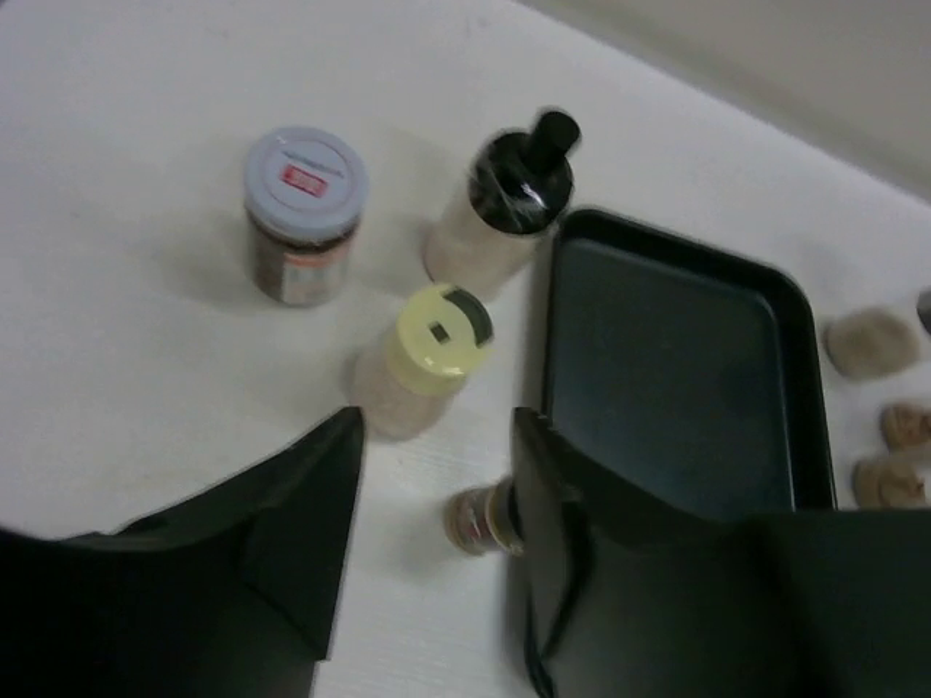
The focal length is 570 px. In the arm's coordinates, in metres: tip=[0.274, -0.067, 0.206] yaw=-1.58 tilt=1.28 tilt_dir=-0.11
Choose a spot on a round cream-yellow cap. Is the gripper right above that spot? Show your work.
Round cream-yellow cap: pixel (441, 341)
Spot straight below the gripper: (334, 508)
Gap right in the picture ≈ 0.028 m
Gap up in the picture ≈ 0.062 m
Picture right, in the arm's axes = (cos(yaw), sin(yaw)) = (cos(-1.58), sin(-1.58)) = (-0.009, -1.000)
Picture up, in the arm's axes = (-sin(yaw), cos(yaw)) = (1.000, -0.009)
Move = gap right × picture right + gap up × picture up = 0.028 × (-0.009, -1.000) + 0.062 × (1.000, -0.009) = (0.062, -0.029) m
Goal = tip + move = (0.274, -0.067) + (0.062, -0.029) = (0.336, -0.096) m
Length of the move = √(0.062² + (-0.029)²) = 0.068 m
Lined up (within 0.02 m)? 0.068 ≥ 0.02, so no
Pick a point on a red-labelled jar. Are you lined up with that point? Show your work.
Red-labelled jar: pixel (306, 178)
Spot straight below the gripper: (334, 508)
Gap right in the picture ≈ -0.038 m
Gap up in the picture ≈ 0.145 m
Picture right, in the arm's axes = (cos(yaw), sin(yaw)) = (cos(-1.58), sin(-1.58)) = (-0.009, -1.000)
Picture up, in the arm's axes = (-sin(yaw), cos(yaw)) = (1.000, -0.009)
Move = gap right × picture right + gap up × picture up = -0.038 × (-0.009, -1.000) + 0.145 × (1.000, -0.009) = (0.145, 0.037) m
Goal = tip + move = (0.274, -0.067) + (0.145, 0.037) = (0.419, -0.030) m
Length of the move = √(0.145² + 0.037²) = 0.150 m
Lined up (within 0.02 m)? 0.150 ≥ 0.02, so no
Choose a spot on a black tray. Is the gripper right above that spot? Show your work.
Black tray: pixel (684, 377)
Spot straight below the gripper: (334, 508)
Gap right in the picture ≈ 0.254 m
Gap up in the picture ≈ 0.104 m
Picture right, in the arm's axes = (cos(yaw), sin(yaw)) = (cos(-1.58), sin(-1.58)) = (-0.009, -1.000)
Picture up, in the arm's axes = (-sin(yaw), cos(yaw)) = (1.000, -0.009)
Move = gap right × picture right + gap up × picture up = 0.254 × (-0.009, -1.000) + 0.104 × (1.000, -0.009) = (0.102, -0.255) m
Goal = tip + move = (0.274, -0.067) + (0.102, -0.255) = (0.376, -0.322) m
Length of the move = √(0.102² + (-0.255)²) = 0.275 m
Lined up (within 0.02 m)? 0.275 ≥ 0.02, so no
